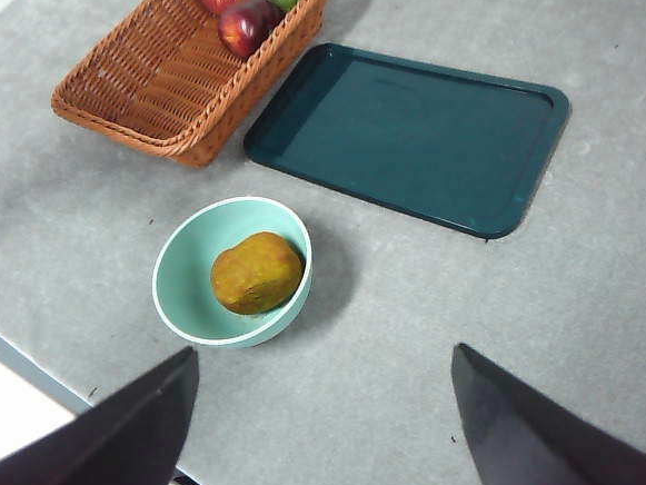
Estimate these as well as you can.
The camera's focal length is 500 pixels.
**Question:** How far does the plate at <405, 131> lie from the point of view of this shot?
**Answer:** approximately 45.4 centimetres

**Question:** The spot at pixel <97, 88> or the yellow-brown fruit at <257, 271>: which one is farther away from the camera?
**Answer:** the spot at pixel <97, 88>

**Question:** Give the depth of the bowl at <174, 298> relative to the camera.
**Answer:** approximately 37.6 centimetres

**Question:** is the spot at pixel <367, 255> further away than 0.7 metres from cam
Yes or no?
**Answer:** no

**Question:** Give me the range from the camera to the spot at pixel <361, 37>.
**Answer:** approximately 53.6 centimetres

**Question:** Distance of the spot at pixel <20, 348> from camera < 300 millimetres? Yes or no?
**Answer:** no

